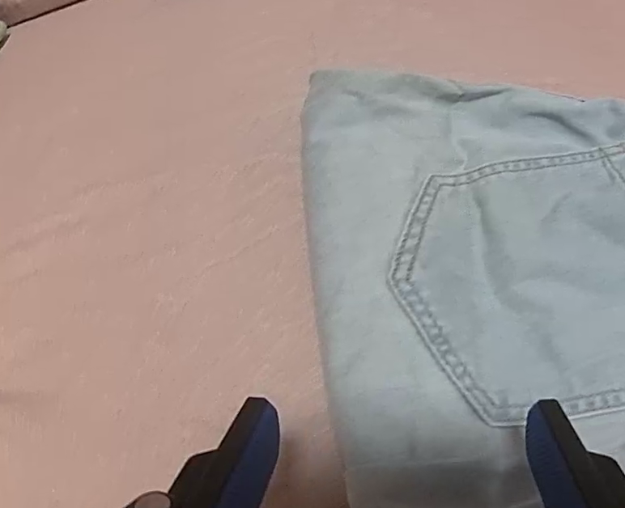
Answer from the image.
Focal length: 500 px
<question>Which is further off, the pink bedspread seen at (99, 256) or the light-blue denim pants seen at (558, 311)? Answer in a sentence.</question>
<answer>Looking at the pink bedspread seen at (99, 256) and the light-blue denim pants seen at (558, 311), the one further back is the pink bedspread.</answer>
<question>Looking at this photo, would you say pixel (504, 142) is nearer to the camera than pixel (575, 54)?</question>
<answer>Yes</answer>
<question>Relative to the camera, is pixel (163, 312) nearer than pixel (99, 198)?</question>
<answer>Yes</answer>
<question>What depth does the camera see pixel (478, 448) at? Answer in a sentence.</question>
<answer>The estimated depth of pixel (478, 448) from the camera is 12 centimeters.</answer>
